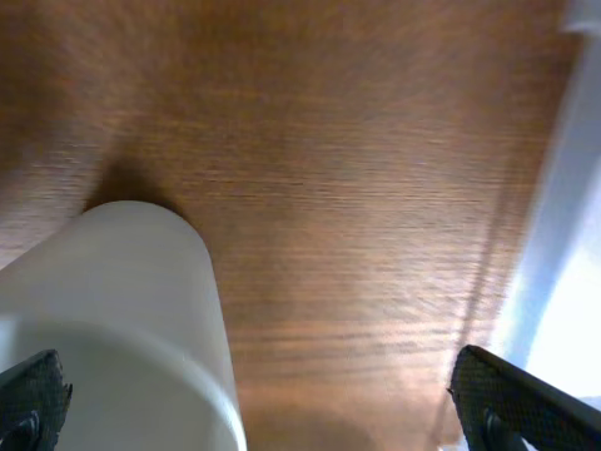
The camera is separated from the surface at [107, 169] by 5.4 inches.
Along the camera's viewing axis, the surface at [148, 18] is 4.8 inches out.
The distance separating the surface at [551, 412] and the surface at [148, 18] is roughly 5.5 inches.
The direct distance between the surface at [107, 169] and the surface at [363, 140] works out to 3.6 inches.
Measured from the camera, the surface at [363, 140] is 5.9 inches away.
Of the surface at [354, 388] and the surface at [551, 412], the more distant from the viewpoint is the surface at [354, 388].
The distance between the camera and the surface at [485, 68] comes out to 5.8 inches.
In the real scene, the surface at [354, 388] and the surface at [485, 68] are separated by 5.9 inches, point to point.
